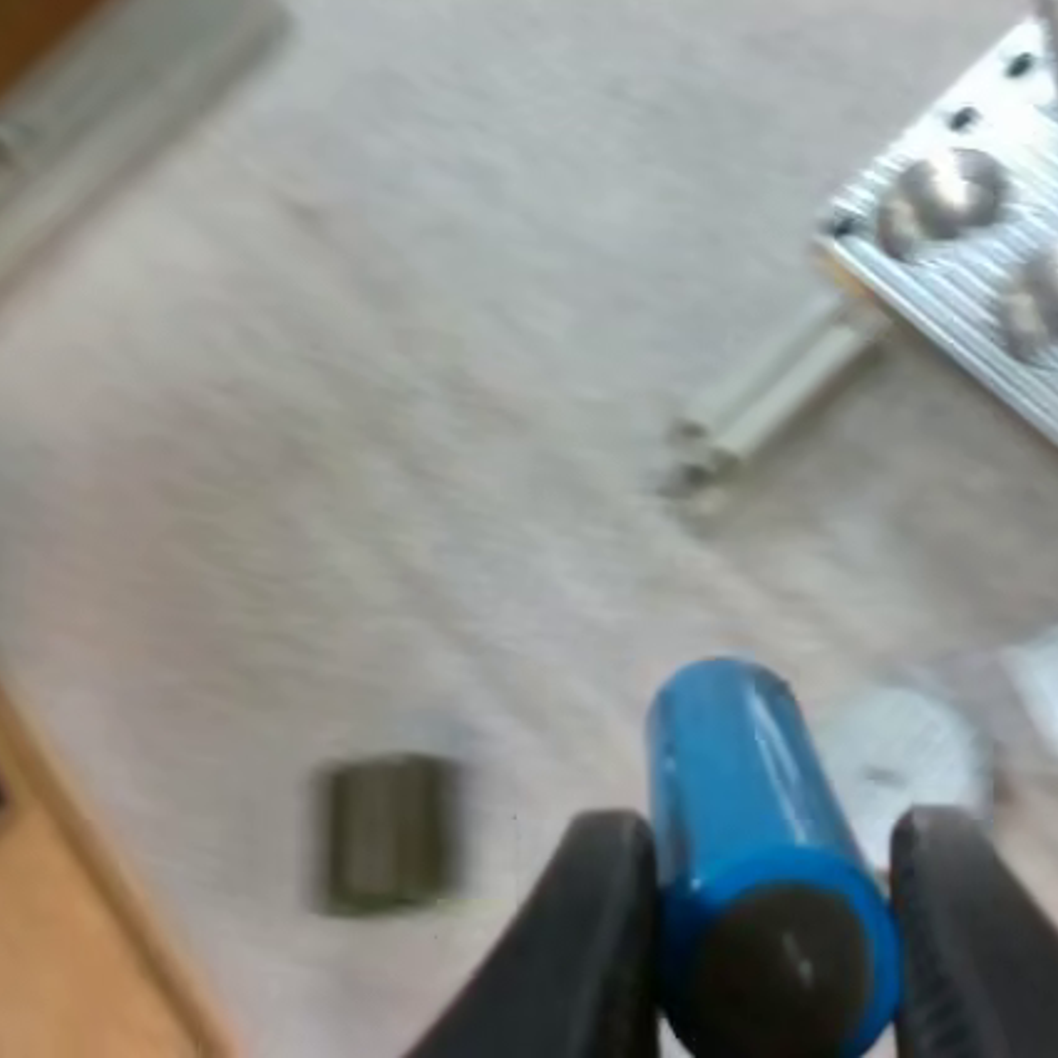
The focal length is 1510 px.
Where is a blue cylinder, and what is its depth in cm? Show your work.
Position in the image: (778, 935)
Edge pixels: (658, 863), (857, 854)
Apparent span = sqrt((857 - 658)**2 + (863 - 854)**2) = 199 px
Physical span ~ 1.4 cm
Distance = focal length * physical span / apparent span = 1510 * 1.4 / 199 = 10.6 cm
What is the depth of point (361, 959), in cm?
46.0
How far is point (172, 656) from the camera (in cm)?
53.0
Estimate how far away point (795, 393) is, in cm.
46.5
